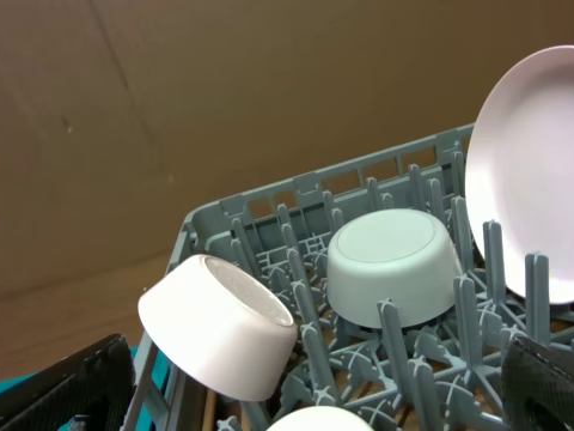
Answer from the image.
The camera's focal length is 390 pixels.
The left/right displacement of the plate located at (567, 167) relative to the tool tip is 0.19 metres right.
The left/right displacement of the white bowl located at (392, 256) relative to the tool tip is 0.06 metres right.
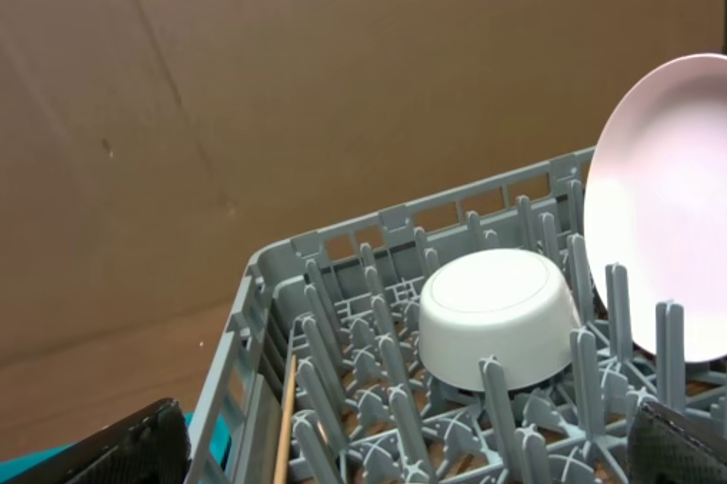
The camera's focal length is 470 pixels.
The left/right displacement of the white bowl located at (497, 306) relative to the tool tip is 0.06 metres right.
